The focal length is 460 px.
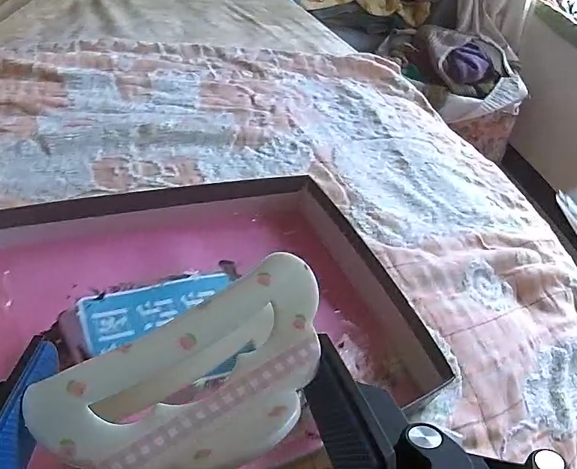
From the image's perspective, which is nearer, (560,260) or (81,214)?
(81,214)

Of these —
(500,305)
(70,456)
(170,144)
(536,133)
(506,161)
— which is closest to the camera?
(70,456)

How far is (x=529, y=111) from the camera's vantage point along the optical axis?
5.455 ft

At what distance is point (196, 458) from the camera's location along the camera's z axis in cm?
8.6

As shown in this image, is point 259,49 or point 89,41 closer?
point 89,41

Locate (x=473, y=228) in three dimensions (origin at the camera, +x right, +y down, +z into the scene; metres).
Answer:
(0.216, -0.007, 0.508)

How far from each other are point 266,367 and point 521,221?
552mm

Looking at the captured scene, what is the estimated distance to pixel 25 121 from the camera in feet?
1.389

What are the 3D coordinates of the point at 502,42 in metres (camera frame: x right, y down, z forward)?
(0.901, -0.741, 1.609)

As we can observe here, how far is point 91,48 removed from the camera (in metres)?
0.580

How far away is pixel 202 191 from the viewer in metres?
0.378

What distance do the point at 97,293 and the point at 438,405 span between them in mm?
267

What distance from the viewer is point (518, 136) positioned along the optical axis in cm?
173.9

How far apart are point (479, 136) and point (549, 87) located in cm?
45.9

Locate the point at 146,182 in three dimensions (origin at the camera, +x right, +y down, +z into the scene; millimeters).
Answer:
(-131, -49, 414)

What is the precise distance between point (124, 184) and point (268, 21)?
634mm

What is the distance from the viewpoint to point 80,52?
0.564 m

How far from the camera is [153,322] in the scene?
301 mm

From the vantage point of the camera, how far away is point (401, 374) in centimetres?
33.0

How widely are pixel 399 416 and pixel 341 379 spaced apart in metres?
0.016

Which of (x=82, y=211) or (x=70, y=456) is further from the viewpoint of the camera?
(x=82, y=211)

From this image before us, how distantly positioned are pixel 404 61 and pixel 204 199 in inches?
54.19

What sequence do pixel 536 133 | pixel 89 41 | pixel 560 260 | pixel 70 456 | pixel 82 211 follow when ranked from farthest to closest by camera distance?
pixel 536 133
pixel 89 41
pixel 560 260
pixel 82 211
pixel 70 456
